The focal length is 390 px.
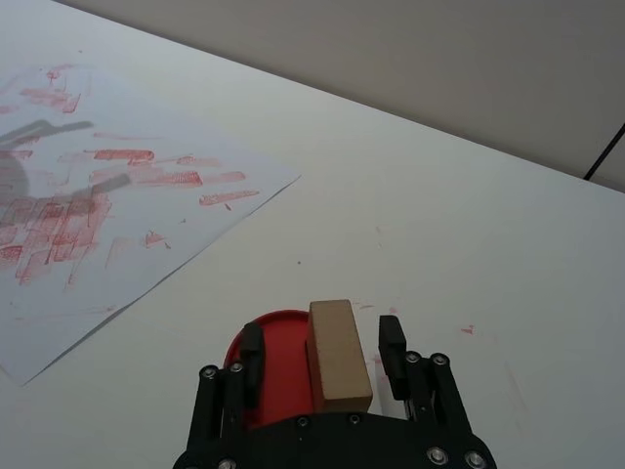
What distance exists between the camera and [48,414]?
0.528 feet

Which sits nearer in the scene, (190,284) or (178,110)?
(190,284)

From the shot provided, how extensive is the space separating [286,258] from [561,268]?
195 millimetres

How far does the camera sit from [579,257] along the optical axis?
11.07 inches

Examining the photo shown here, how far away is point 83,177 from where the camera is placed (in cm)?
26.8

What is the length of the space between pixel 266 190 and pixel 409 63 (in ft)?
0.670

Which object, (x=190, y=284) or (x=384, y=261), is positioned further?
(x=384, y=261)

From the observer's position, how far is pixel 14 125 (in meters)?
0.301

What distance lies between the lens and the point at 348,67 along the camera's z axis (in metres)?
0.398

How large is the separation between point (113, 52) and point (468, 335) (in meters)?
0.440

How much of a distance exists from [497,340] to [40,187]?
30.6 cm

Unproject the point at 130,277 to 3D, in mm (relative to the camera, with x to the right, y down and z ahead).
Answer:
(-103, 24, 214)

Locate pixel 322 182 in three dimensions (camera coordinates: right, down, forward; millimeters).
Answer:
(6, -41, 302)

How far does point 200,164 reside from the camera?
295 mm

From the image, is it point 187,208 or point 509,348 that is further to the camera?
point 187,208

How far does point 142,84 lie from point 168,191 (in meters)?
0.166

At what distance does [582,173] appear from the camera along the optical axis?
365 millimetres

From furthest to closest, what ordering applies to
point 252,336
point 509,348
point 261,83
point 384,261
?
point 261,83 → point 384,261 → point 509,348 → point 252,336

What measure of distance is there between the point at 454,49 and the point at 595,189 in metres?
0.178

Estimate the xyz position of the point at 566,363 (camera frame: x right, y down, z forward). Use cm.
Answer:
(14.1, 7.2, 21.2)

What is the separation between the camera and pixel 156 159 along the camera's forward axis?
293 millimetres

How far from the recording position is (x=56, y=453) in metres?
0.151

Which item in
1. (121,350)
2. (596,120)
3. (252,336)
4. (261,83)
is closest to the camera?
(252,336)
